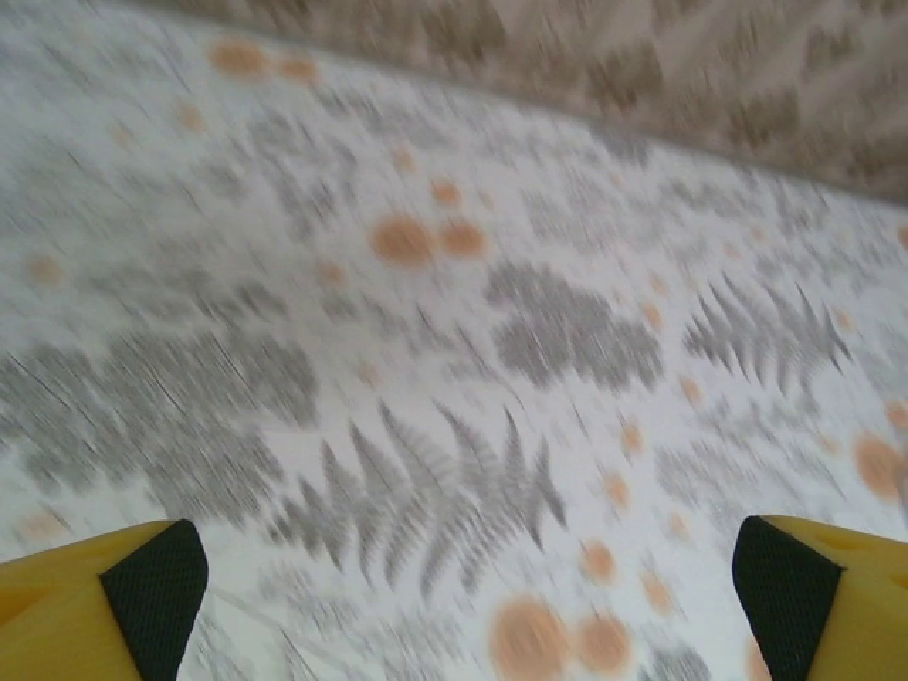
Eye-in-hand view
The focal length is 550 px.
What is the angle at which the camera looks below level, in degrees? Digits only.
59

